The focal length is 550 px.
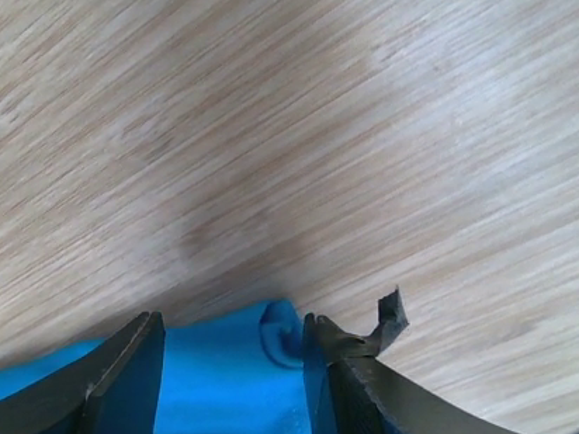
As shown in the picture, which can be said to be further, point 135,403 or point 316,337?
point 316,337

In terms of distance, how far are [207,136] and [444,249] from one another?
7.1 cm

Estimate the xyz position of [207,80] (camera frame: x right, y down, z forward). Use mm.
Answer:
(-21, -34, 139)

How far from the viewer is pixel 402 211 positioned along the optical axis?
15.1 cm

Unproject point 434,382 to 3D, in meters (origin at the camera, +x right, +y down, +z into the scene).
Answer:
(0.046, 0.052, 0.174)

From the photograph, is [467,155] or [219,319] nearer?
[467,155]

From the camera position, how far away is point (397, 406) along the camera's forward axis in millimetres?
86

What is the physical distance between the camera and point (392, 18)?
0.131m

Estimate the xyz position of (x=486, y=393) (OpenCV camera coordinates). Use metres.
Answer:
(0.062, 0.056, 0.175)

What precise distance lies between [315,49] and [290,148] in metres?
0.025

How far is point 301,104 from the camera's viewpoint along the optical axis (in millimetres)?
140

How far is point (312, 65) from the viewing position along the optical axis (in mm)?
136

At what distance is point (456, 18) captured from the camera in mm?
131

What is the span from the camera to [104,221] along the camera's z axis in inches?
6.16

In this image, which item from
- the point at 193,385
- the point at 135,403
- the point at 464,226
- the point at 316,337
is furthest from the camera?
the point at 193,385

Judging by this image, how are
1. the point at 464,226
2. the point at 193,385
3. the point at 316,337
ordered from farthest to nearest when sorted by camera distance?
the point at 193,385 → the point at 464,226 → the point at 316,337

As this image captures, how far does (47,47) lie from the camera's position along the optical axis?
138mm

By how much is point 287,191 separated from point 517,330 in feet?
0.262

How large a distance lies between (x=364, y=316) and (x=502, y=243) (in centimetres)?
4.3

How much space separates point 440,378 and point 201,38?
122mm

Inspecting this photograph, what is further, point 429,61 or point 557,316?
point 557,316

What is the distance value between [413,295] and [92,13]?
114 mm

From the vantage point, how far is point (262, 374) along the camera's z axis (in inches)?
6.68
